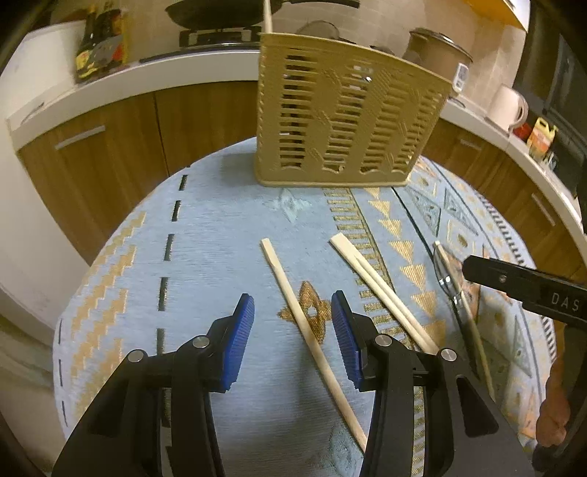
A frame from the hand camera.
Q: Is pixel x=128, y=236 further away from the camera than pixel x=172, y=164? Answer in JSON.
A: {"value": false}
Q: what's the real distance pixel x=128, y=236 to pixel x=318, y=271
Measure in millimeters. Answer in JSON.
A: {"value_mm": 167}
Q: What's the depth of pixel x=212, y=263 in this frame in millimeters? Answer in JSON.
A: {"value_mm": 159}
